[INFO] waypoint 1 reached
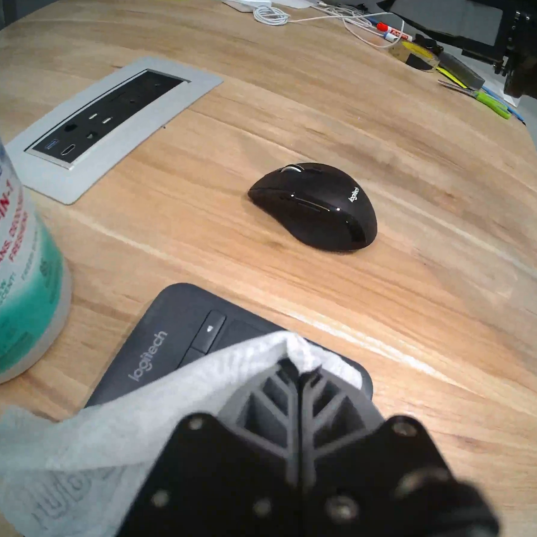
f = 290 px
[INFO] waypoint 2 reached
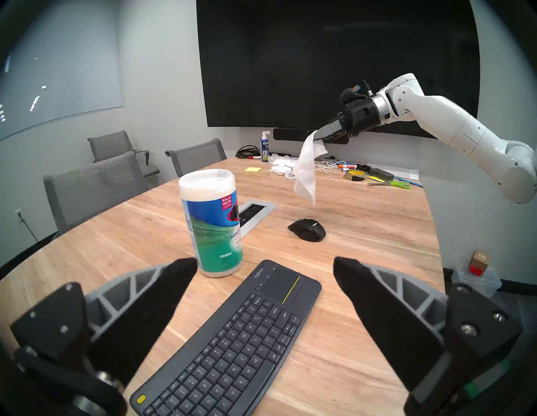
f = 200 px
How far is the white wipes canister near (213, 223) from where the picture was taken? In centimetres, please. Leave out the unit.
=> 37.3
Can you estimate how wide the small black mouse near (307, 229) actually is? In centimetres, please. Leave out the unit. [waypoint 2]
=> 8.5
